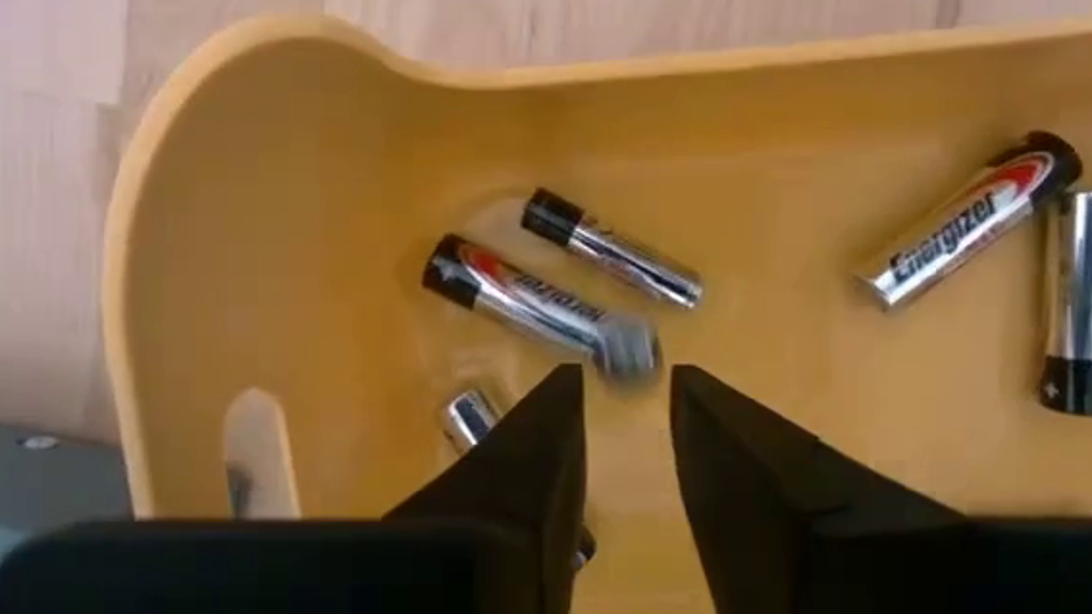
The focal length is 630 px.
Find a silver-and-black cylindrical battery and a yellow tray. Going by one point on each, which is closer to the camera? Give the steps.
Silver-and-black cylindrical battery: pixel (1087, 218), depth: about 13.1 cm
Yellow tray: pixel (324, 151), depth: about 10.4 cm
Depths: 10.4 < 13.1
Closer to the camera: yellow tray
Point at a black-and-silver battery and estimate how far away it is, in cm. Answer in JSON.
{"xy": [470, 414], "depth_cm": 15.0}
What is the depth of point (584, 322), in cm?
14.5
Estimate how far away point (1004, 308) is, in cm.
15.0
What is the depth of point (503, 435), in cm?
7.7
